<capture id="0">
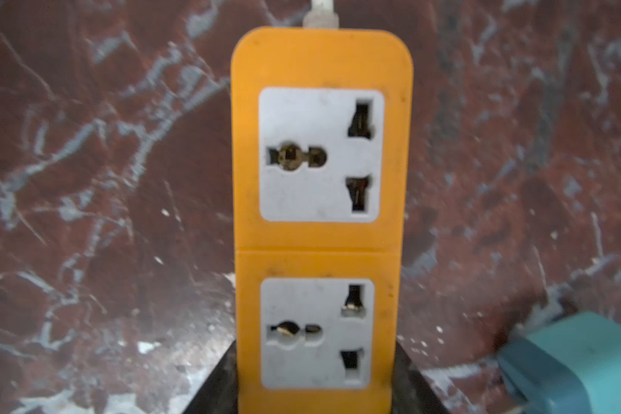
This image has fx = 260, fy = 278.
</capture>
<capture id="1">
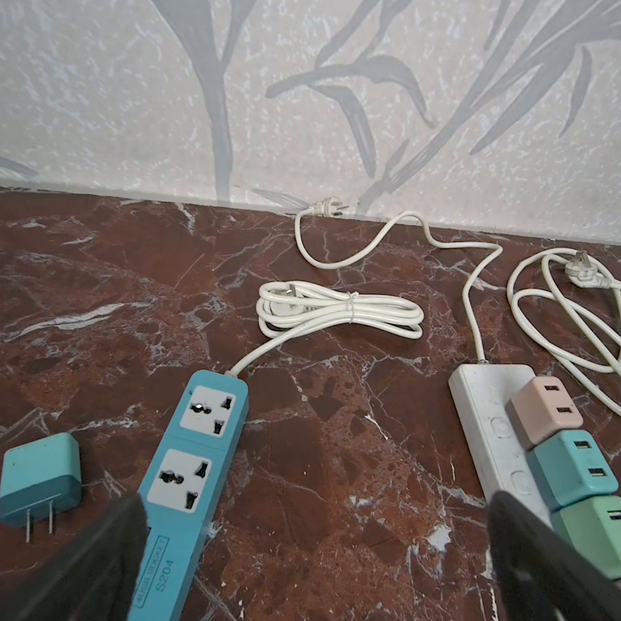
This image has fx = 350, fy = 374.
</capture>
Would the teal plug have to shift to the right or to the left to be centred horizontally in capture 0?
Left.
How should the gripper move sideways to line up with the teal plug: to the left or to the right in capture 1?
Left.
